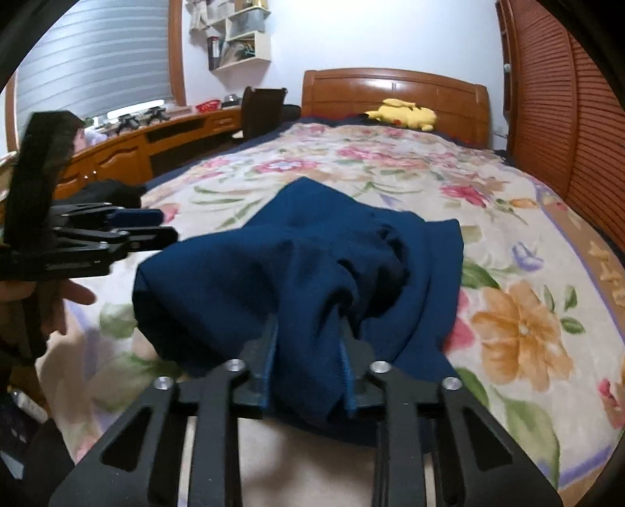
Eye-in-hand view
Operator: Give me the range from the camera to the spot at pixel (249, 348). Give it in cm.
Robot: It's about 8.8 centimetres away.
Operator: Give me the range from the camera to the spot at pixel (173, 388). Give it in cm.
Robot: It's about 6.1 centimetres away.
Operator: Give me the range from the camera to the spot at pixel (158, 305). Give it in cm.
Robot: It's about 13.4 centimetres away.
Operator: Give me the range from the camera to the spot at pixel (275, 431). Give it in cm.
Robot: It's about 12.7 centimetres away.
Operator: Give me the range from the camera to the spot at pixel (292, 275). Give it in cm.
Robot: It's about 12.1 centimetres away.
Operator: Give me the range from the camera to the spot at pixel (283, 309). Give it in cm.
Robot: It's about 11.2 centimetres away.
